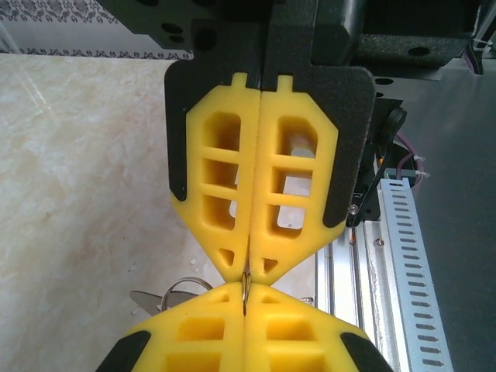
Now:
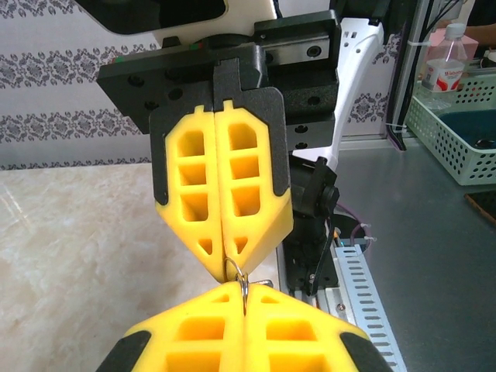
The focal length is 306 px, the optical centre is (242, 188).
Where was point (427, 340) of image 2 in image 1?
[467, 287]
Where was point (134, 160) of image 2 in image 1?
[162, 55]
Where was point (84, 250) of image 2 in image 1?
[110, 151]
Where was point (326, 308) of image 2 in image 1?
[363, 241]
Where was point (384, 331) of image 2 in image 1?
[422, 272]
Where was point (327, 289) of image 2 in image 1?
[367, 222]
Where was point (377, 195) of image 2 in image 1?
[438, 126]
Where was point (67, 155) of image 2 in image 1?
[88, 43]
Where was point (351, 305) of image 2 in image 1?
[390, 242]
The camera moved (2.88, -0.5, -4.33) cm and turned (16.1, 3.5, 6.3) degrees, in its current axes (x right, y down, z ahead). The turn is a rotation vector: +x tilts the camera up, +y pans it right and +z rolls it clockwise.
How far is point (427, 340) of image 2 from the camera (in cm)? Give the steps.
Match in image 1: (467, 287)
Lens distortion: small
Corrected for the turn = (467, 287) rotated by (-16.1, -3.5, -6.3) degrees = (481, 358)
Parallax in x = 481 − 427 = 54 px
Pixels from centre = 481 − 242 = 239 px
Depth = (focal length × move right − pixels from centre × move ahead) / parallax = (306 × 2.88 − 239 × (-4.33)) / 54 = (881.28 − (-1034.87)) / 54 = 1916.15 / 54 = 35.5 cm
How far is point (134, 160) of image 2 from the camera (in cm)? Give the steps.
Match in image 1: (162, 55)
Lens distortion: small
Corrected for the turn = (162, 55) rotated by (-16.1, -3.5, -6.3) degrees = (139, 156)
Parallax in x = 139 − 134 = 5 px, too small to triangulate
Estimated depth ≈ 78.0 cm
